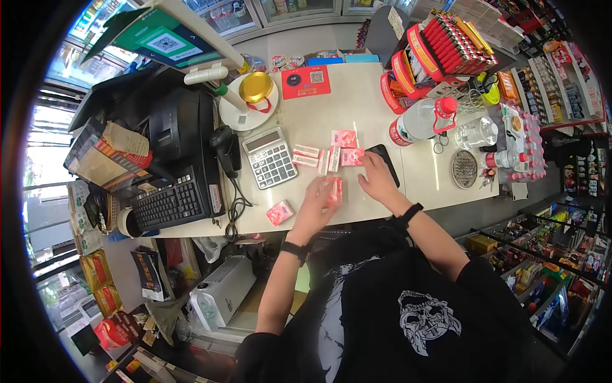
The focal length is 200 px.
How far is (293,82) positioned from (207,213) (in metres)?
0.509

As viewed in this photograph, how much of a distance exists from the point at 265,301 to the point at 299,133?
0.485 meters

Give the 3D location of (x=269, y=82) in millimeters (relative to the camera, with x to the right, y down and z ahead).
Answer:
(-177, -367, 561)

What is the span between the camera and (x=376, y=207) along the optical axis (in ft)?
1.991

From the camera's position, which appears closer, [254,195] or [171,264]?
[254,195]

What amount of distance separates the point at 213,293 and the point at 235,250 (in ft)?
2.386

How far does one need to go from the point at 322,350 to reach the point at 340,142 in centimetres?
52.9

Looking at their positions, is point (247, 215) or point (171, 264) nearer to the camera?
point (247, 215)

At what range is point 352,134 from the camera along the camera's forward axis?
578mm

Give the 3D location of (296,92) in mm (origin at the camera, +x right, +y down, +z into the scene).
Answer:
(-87, -340, 598)

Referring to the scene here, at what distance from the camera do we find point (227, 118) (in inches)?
22.93

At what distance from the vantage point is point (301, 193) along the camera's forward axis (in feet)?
2.025

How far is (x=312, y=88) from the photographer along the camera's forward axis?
598 mm

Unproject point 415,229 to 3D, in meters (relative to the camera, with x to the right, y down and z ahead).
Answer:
(0.209, 0.082, 0.405)

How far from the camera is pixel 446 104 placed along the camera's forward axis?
278mm

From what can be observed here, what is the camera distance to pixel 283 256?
429 millimetres

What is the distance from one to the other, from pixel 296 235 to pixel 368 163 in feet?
0.839

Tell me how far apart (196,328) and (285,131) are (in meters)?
0.953

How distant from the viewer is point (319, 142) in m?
0.591

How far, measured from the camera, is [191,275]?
952 millimetres
